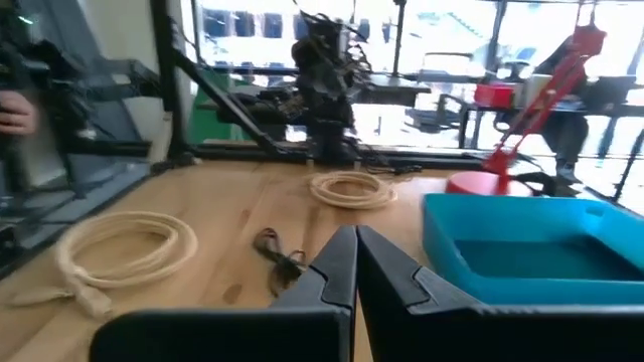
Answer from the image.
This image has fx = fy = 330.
how far apart the point at (425, 18) and the point at (372, 337)
Give it in millimeters. Return JSON.
Answer:
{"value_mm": 3741}
Can you tell how far the point at (270, 20) is from the camera (millimeters)? Return JSON.
Answer:
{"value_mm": 3321}
How far are the point at (270, 20) and the point at (276, 209) from each other (millimeters)? Return JSON.
Answer:
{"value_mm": 3295}
Which one is closer to the lens, the point at (425, 18) or the point at (190, 175), in this image? Return JSON.
Answer:
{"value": "point at (190, 175)"}
Is the separation between the point at (574, 253) and the camera under 300 mm? Return JSON.
Answer:
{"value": false}
How far are the point at (574, 253) and the point at (275, 152) from each other (millimeters)? Return JSON.
Answer:
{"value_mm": 586}
Compare the point at (276, 209) with the point at (372, 337): which one is closer to the camera? Return JSON.
Answer:
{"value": "point at (372, 337)"}
